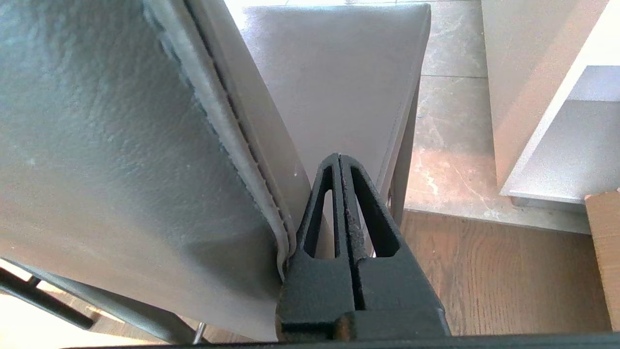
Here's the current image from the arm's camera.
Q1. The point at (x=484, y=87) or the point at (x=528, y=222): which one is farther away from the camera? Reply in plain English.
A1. Depth comparison of the point at (x=484, y=87) and the point at (x=528, y=222): the farther is the point at (x=484, y=87).

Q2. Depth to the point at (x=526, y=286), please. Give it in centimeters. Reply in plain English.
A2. From the lens, the point at (x=526, y=286) is about 68.2 centimetres away.

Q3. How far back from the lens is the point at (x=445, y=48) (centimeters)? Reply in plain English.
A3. The camera sees the point at (x=445, y=48) at a depth of 125.3 centimetres.

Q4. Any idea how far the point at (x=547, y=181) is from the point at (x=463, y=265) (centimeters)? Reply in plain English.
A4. Measured point to point, the point at (x=547, y=181) and the point at (x=463, y=265) are 27.1 centimetres apart.

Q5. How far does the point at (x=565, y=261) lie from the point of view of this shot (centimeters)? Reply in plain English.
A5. The range from the camera to the point at (x=565, y=261) is 69.9 centimetres.

